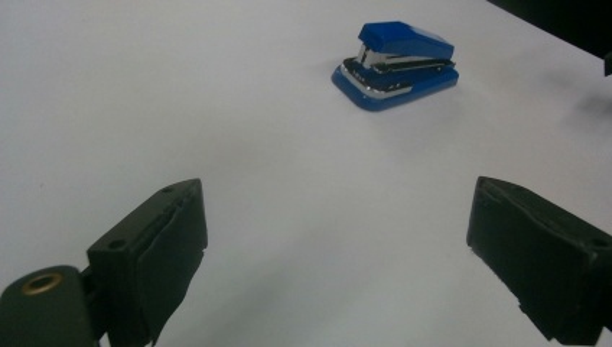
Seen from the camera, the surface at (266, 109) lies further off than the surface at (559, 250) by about 6.6 in.
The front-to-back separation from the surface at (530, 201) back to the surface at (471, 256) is 4.2 in.
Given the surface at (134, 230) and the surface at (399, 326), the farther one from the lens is the surface at (399, 326).
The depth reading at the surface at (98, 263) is 2.4 in.
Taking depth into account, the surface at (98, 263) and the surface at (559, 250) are 3.7 in apart.
